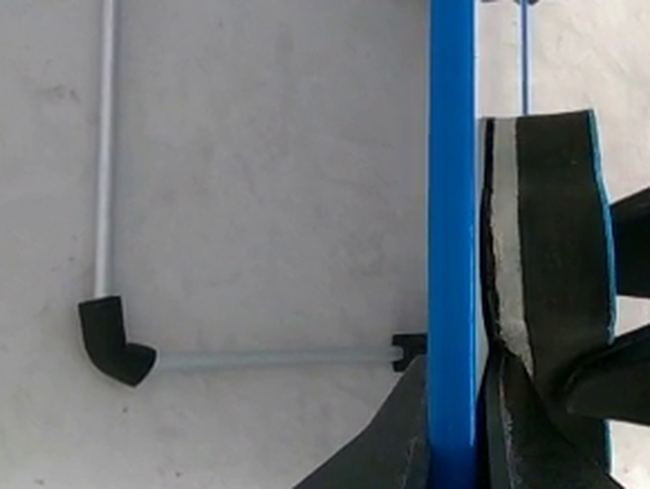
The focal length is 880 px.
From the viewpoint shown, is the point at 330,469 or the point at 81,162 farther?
the point at 81,162

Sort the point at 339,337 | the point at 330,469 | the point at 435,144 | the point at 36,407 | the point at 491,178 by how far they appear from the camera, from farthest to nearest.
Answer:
the point at 339,337 > the point at 36,407 > the point at 491,178 > the point at 435,144 > the point at 330,469

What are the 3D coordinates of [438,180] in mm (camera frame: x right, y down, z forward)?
(15, -8, 112)

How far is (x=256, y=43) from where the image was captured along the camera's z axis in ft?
0.936

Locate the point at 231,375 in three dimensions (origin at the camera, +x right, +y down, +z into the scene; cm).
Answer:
(-2.7, 3.9, 26.9)

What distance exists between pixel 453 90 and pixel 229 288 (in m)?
0.168

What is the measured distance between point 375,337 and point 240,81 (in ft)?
0.309

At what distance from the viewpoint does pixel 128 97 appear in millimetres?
261

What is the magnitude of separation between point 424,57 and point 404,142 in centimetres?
3.5

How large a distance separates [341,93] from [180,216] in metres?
0.074

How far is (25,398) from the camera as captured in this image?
23.7 cm

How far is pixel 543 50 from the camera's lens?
0.364 meters

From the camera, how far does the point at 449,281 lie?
110 mm

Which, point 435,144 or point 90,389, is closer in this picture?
point 435,144

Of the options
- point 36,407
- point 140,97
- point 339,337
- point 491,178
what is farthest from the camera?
point 339,337

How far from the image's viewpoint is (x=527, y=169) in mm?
148

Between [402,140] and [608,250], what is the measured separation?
0.176 metres

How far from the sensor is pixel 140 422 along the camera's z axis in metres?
0.252

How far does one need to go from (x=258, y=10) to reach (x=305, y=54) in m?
0.020

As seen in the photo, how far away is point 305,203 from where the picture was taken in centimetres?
29.0

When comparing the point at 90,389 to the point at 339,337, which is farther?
the point at 339,337

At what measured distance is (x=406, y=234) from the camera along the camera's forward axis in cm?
31.3

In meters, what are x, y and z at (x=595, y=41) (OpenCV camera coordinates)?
(0.122, -0.092, 0.386)
